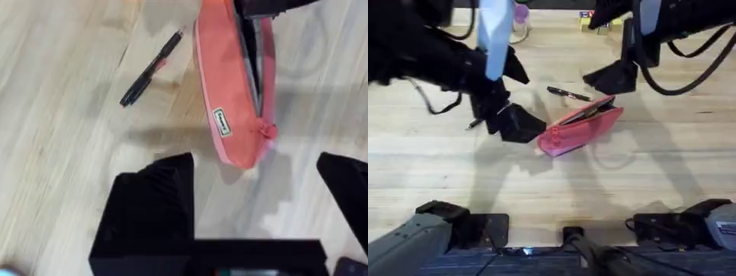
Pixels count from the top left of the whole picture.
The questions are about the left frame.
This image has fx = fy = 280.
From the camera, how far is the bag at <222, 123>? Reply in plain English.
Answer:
I'd estimate 13.2 inches.
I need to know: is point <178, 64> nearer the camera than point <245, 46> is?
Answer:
nope
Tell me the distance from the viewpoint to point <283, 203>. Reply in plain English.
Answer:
Estimated at 15.0 inches.
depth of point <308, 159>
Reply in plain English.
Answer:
Close to 15.2 inches.
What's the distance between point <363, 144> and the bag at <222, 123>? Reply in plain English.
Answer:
About 8.5 inches apart.
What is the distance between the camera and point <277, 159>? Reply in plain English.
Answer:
Close to 15.2 inches.
